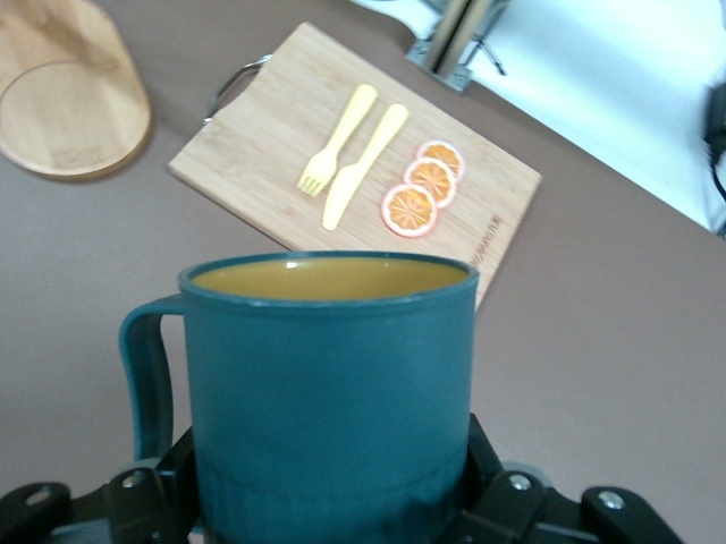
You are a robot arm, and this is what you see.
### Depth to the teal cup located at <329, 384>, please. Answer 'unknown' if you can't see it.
around 9.6 cm

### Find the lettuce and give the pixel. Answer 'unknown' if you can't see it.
unknown

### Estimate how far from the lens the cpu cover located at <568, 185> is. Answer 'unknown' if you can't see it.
unknown

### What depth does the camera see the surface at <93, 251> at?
around 39.2 cm

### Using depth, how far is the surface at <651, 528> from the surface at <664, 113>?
around 71.4 cm

